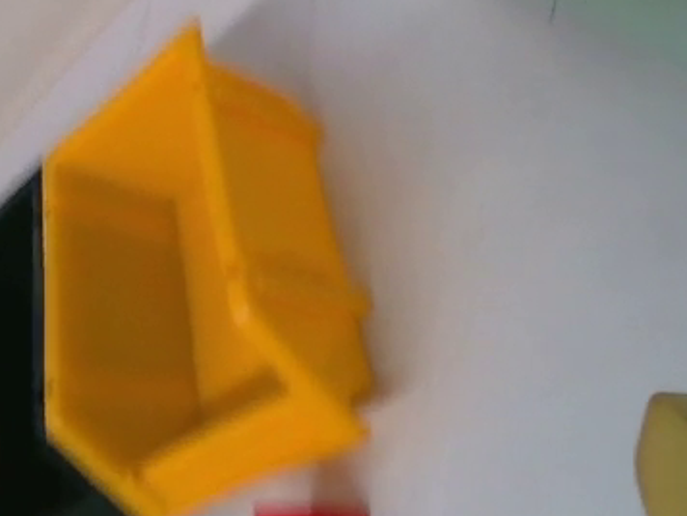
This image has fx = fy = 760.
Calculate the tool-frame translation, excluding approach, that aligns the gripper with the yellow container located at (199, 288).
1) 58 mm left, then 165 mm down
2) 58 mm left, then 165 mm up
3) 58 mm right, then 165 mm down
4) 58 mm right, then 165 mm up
1) 58 mm left, then 165 mm down
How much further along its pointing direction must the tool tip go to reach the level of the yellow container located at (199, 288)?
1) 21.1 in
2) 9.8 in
2) 9.8 in
